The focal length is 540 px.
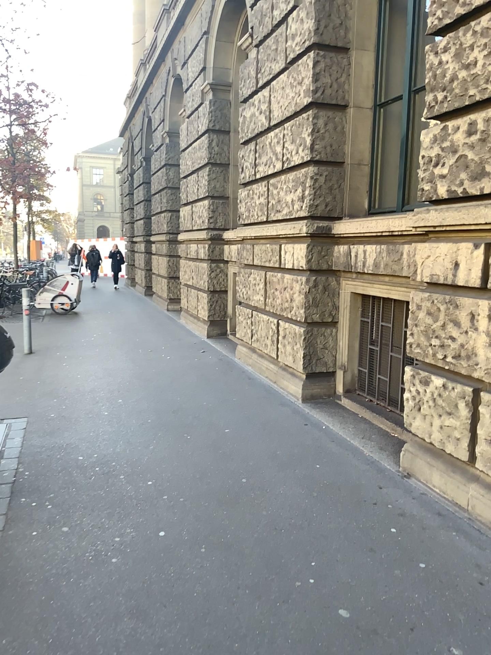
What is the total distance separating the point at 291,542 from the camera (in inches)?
110

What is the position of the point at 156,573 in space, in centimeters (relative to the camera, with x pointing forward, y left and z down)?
(250, 41, 117)

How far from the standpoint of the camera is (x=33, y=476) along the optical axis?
3.56m

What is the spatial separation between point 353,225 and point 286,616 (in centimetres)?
338

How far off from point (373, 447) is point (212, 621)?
2299mm

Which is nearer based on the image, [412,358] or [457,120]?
[457,120]

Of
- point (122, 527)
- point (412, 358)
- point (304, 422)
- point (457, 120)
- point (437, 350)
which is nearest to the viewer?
point (122, 527)

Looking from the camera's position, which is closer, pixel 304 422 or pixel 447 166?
pixel 447 166

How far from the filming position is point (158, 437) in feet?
14.1

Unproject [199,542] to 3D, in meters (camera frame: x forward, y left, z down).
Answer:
(2.77, 0.23, 1.14)

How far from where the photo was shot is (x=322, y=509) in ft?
10.4

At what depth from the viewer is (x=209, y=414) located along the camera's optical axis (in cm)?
495

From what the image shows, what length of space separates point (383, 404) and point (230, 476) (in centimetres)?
185

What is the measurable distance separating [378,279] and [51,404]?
10.3 ft

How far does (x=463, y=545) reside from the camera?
2.79 m

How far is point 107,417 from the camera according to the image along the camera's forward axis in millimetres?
4742

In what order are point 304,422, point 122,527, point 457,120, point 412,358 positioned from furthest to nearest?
point 304,422
point 412,358
point 457,120
point 122,527

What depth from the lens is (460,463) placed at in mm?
3213

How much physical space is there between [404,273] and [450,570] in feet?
6.85

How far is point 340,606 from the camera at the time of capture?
2297mm

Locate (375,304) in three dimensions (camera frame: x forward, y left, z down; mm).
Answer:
(4840, -1174, -141)

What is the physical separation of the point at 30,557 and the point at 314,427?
2661 mm
